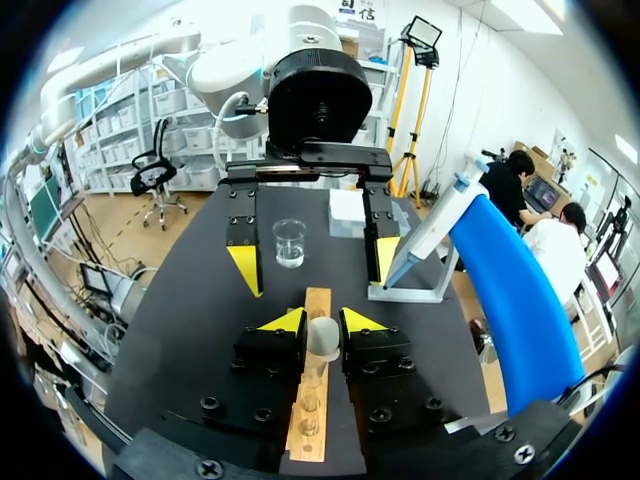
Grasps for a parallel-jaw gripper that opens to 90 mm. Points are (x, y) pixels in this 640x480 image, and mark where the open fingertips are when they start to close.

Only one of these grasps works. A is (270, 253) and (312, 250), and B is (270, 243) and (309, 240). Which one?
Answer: B

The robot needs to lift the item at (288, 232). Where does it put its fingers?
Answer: [[269, 241], [310, 240]]

